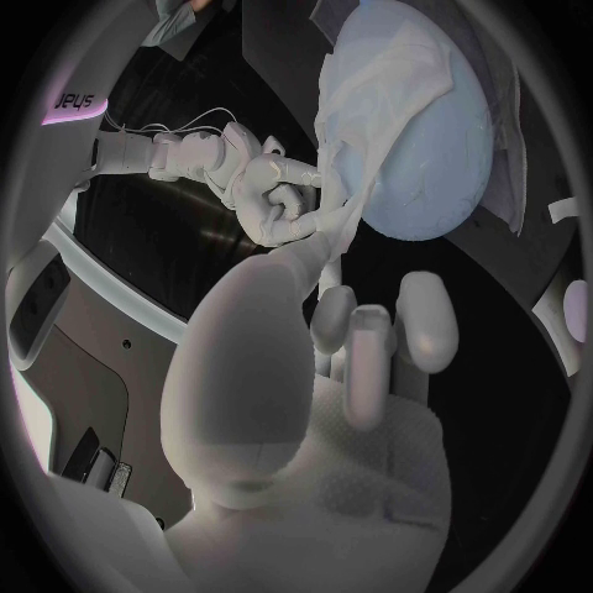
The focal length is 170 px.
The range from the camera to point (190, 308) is 128 centimetres.
